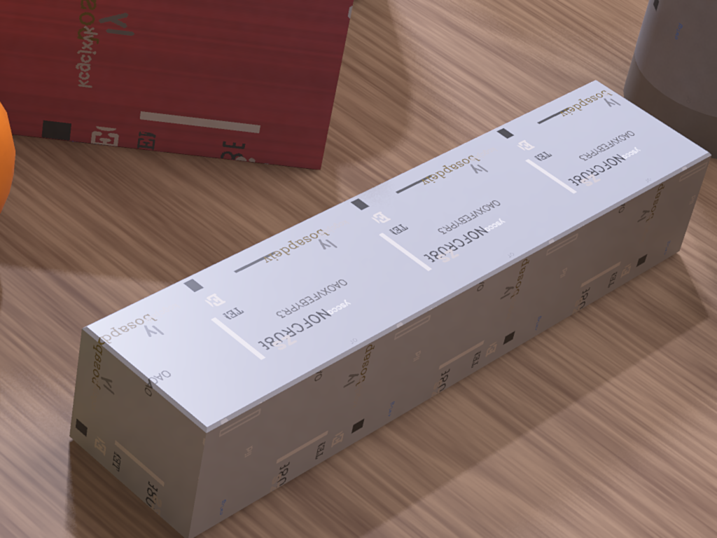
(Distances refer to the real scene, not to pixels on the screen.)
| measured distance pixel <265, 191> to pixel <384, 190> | 6.2 cm |
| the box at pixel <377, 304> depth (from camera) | 52.3 cm |
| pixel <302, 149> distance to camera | 61.9 cm |
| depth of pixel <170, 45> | 59.5 cm |
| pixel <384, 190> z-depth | 56.0 cm |
